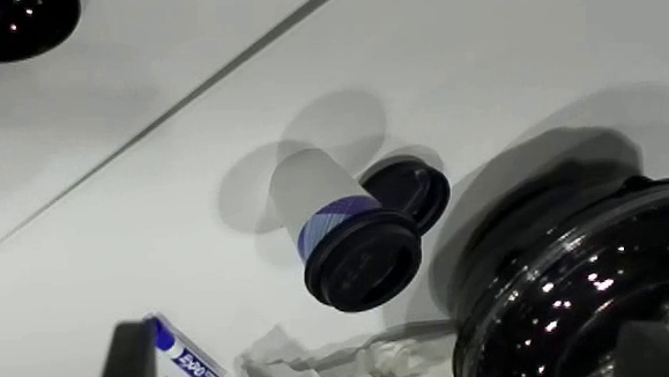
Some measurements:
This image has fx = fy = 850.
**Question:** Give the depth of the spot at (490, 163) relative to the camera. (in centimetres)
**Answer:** 72.2 centimetres

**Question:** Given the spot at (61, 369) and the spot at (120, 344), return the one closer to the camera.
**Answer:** the spot at (120, 344)

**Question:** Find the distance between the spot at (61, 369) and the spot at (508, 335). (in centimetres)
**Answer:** 35.9 centimetres

